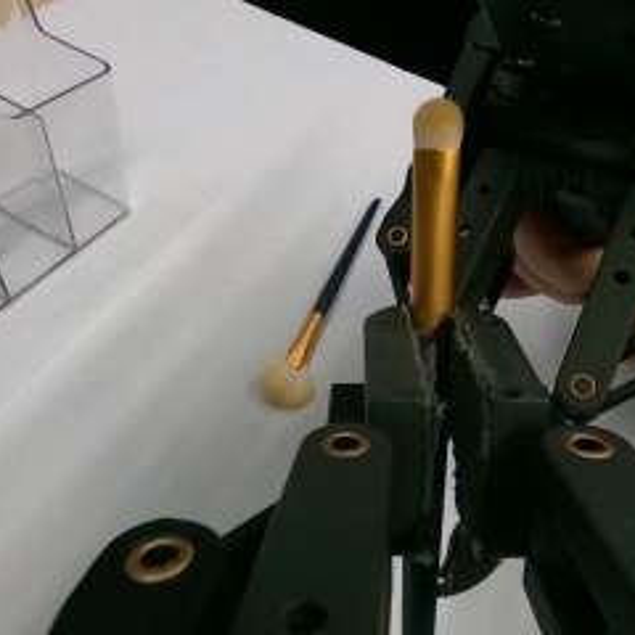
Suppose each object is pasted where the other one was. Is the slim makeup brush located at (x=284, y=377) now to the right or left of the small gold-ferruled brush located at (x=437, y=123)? right
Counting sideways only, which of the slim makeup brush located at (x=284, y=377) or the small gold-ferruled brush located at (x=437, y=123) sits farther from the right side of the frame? the slim makeup brush
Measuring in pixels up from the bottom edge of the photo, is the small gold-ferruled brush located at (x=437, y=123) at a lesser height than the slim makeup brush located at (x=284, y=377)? no
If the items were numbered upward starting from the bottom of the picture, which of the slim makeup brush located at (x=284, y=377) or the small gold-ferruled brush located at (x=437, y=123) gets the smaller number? the slim makeup brush
